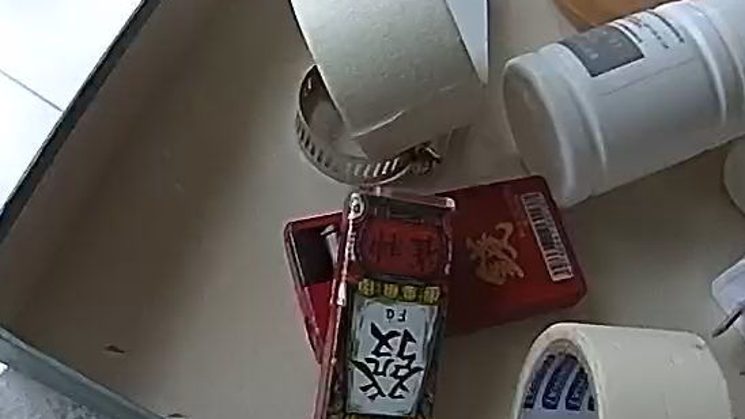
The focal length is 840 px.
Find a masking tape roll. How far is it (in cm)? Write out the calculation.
Position in the image: (374, 17)
Endpoints: (320, 74), (453, 13)
Apparent size = √((453 − 320)² + (74 − 13)²) = 146 px
True size ≈ 3.0 cm
Depth = focal length × true size ÷ apparent size = 840 × 3.0 ÷ 146 = 17.3 cm
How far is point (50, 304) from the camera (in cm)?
19.2
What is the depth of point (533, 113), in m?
0.193
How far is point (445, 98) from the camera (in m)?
0.171
